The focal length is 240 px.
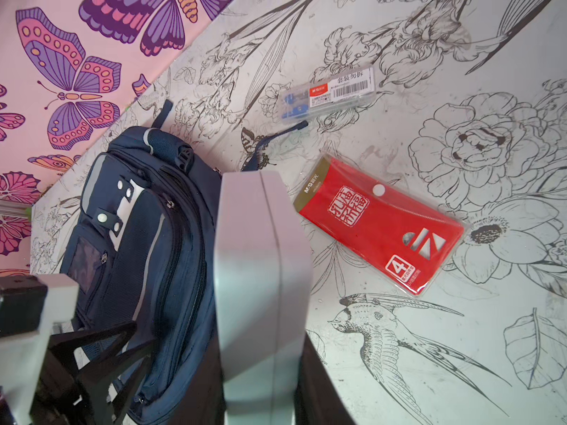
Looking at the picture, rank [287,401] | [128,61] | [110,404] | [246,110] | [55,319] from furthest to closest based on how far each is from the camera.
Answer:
[128,61], [246,110], [110,404], [55,319], [287,401]

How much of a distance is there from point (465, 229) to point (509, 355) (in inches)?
4.02

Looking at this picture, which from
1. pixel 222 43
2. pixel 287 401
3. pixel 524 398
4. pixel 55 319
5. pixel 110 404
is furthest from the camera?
pixel 222 43

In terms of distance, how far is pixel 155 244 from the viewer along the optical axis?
291mm

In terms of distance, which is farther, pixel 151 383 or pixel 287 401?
pixel 151 383

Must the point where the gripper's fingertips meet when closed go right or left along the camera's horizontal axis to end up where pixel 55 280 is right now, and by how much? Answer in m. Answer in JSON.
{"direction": "left", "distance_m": 0.161}

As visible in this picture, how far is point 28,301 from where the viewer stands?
148 mm

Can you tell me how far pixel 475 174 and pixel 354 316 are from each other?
0.181m

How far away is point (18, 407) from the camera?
0.155 metres

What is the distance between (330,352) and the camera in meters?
0.281

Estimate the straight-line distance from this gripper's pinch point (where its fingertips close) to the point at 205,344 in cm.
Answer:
18.5

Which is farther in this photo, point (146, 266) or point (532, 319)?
point (146, 266)

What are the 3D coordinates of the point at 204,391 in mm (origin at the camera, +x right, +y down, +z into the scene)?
(-22, 45, 64)

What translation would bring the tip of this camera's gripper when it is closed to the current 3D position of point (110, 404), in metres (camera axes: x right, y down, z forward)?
(-0.136, 0.104, 0.096)

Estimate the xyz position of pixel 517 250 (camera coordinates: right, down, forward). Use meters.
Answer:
(0.205, 0.031, 0.236)

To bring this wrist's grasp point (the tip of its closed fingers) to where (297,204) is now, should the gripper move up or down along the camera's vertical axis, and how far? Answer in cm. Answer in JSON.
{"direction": "up", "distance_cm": 5.9}

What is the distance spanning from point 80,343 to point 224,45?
1.540ft

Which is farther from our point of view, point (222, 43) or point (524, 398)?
point (222, 43)

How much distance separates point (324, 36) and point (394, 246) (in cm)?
28.8

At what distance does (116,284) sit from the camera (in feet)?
1.124

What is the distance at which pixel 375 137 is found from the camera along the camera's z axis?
0.980ft

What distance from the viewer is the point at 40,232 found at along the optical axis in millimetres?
618

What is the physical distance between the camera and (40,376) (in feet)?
0.574

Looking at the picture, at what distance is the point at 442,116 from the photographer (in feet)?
0.902

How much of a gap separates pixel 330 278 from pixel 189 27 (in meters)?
0.538

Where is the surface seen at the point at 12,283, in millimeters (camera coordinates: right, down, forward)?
(-187, 46, 146)

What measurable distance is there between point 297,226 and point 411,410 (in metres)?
0.272
